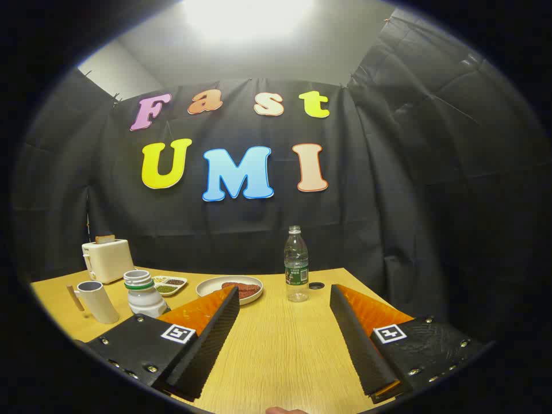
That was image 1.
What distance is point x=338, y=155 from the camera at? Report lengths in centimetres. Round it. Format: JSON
{"estimate_cm": 98}

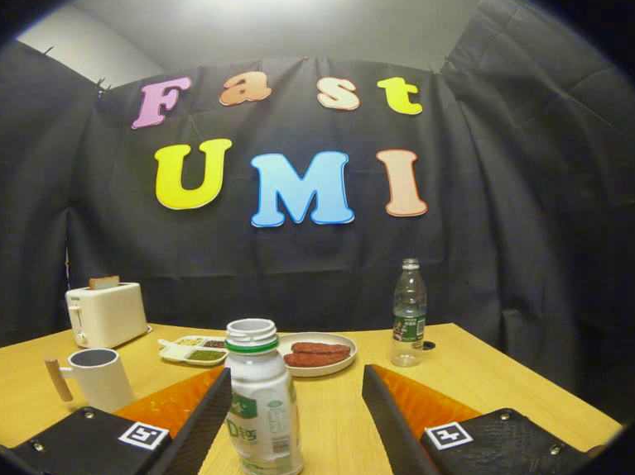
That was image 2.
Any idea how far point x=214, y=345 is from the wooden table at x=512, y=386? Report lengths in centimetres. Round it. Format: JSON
{"estimate_cm": 62}

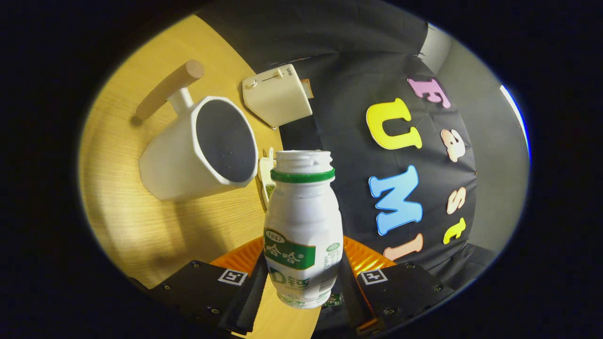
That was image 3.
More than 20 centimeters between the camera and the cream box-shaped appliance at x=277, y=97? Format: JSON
{"estimate": true}

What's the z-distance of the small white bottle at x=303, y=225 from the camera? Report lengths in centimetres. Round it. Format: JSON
{"estimate_cm": 8}

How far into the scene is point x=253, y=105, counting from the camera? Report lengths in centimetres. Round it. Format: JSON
{"estimate_cm": 39}

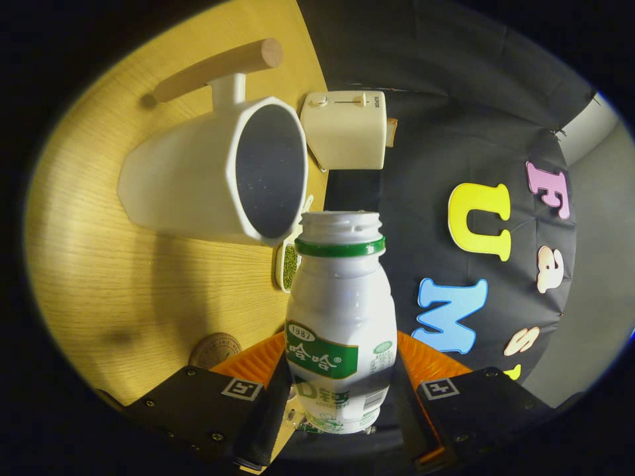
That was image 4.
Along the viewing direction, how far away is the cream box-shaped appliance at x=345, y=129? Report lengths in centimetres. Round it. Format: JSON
{"estimate_cm": 34}

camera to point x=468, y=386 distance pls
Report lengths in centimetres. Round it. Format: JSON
{"estimate_cm": 5}

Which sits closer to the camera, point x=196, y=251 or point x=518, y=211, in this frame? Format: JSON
{"estimate": "point x=196, y=251"}

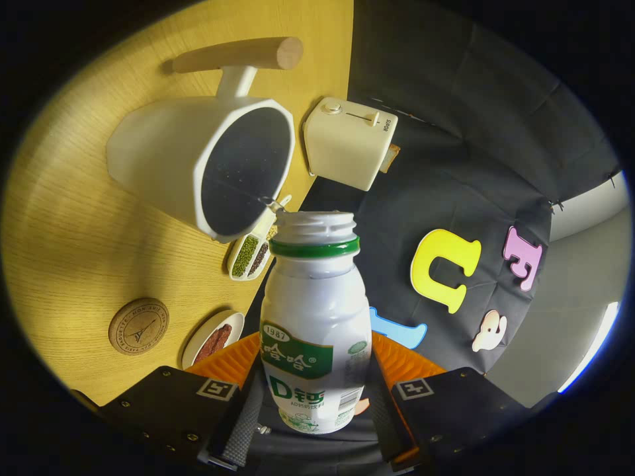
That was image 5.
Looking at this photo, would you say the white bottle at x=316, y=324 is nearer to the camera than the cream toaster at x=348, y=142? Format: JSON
{"estimate": true}

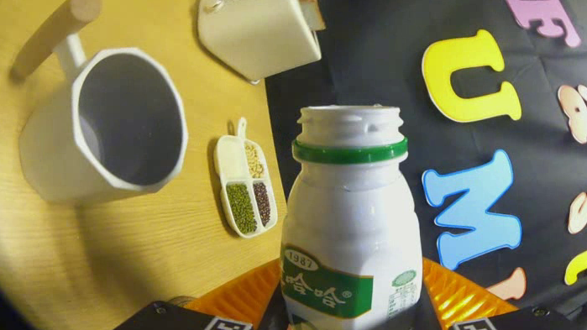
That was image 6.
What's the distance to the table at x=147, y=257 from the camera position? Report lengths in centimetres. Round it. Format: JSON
{"estimate_cm": 24}

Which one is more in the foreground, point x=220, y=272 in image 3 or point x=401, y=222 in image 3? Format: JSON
{"estimate": "point x=220, y=272 in image 3"}

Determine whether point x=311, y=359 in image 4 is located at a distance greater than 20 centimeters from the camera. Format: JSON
{"estimate": false}

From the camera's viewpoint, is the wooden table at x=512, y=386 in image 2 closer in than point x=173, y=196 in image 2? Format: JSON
{"estimate": true}

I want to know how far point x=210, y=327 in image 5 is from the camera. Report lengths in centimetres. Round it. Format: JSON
{"estimate_cm": 34}

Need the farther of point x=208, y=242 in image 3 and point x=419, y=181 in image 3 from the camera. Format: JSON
{"estimate": "point x=419, y=181 in image 3"}

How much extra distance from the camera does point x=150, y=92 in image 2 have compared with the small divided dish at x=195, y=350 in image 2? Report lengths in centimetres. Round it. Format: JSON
{"estimate_cm": 55}

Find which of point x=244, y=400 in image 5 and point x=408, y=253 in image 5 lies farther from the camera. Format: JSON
{"estimate": "point x=408, y=253 in image 5"}

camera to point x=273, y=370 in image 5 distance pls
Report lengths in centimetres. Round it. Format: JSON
{"estimate_cm": 9}

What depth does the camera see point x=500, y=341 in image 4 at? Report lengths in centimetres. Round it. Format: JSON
{"estimate_cm": 60}

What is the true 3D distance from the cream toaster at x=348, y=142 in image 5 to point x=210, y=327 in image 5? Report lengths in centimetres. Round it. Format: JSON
{"estimate_cm": 46}

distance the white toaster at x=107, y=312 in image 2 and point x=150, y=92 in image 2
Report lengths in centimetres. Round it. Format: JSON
{"estimate_cm": 133}

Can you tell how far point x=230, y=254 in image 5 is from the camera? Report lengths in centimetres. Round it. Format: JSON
{"estimate_cm": 37}

